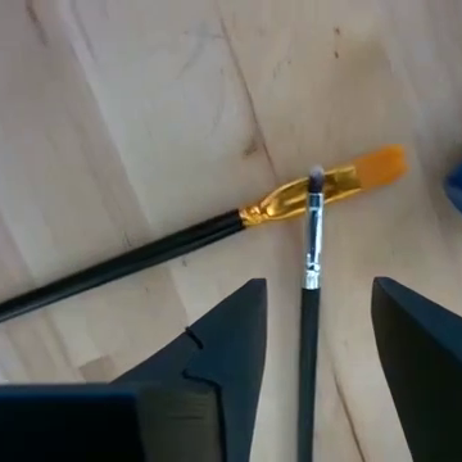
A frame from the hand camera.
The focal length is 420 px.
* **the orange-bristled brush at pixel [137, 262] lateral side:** Left
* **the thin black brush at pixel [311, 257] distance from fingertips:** 2.7 centimeters
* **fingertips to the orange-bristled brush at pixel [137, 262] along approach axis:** 2.6 centimeters
